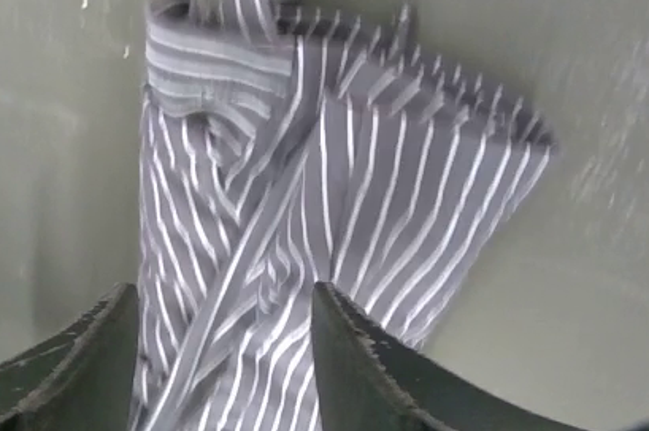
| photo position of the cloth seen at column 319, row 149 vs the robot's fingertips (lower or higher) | higher |
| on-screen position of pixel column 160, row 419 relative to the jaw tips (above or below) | below |
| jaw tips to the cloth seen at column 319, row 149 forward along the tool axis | 39 mm |
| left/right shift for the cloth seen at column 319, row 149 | 25 mm to the right |
